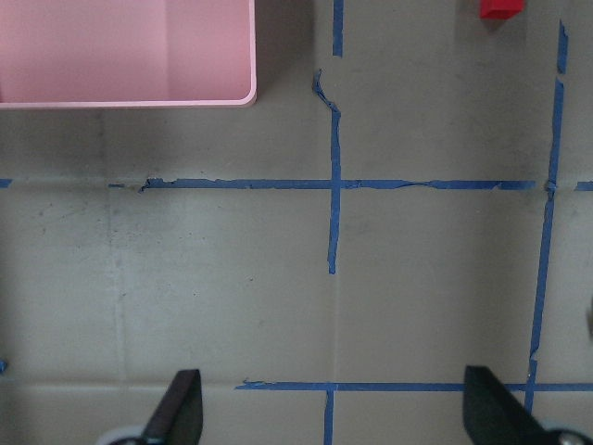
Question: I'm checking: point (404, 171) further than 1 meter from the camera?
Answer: nope

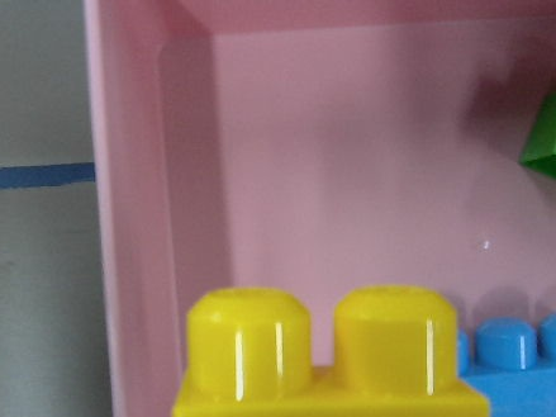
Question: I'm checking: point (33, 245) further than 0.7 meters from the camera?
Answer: nope

